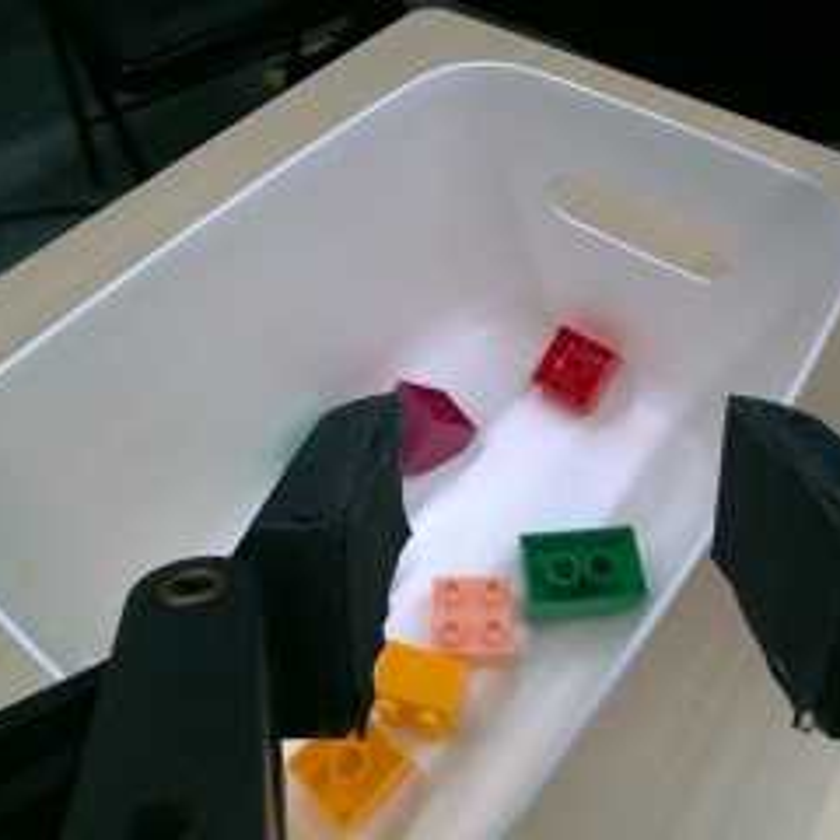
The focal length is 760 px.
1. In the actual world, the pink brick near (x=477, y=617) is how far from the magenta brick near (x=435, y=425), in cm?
around 8.6 centimeters
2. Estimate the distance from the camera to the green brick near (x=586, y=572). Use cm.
around 30.4 centimeters
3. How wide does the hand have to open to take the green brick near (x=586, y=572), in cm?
around 4.9 centimeters
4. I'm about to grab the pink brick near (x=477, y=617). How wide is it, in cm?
around 3.1 centimeters
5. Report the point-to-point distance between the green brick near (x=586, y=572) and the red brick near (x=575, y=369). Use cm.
around 10.7 centimeters
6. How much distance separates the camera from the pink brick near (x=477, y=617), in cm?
around 29.5 centimeters
